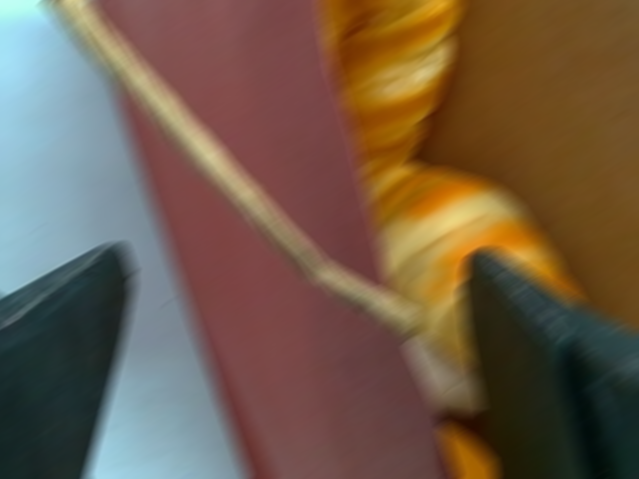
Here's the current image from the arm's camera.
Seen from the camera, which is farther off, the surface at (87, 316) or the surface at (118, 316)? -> The surface at (118, 316)
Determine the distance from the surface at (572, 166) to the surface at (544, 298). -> Approximately 7.4 inches
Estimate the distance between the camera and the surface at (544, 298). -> Approximately 4.4 inches
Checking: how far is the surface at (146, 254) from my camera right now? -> Approximately 14.4 inches
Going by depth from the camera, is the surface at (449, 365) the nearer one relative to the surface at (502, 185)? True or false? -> True
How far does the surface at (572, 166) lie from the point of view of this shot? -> Approximately 11.1 inches
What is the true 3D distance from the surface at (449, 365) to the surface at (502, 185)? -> Approximately 3.5 inches
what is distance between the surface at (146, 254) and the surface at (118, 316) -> Approximately 8.9 inches
